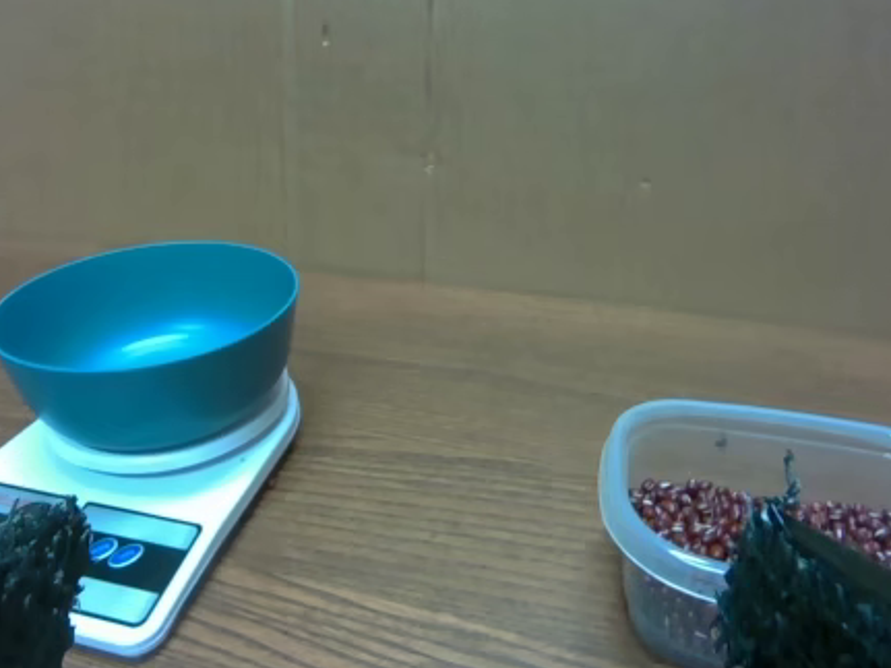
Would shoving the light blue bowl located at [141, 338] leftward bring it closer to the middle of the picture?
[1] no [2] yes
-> [1] no
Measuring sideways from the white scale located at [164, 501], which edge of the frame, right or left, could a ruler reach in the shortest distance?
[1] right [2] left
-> [2] left
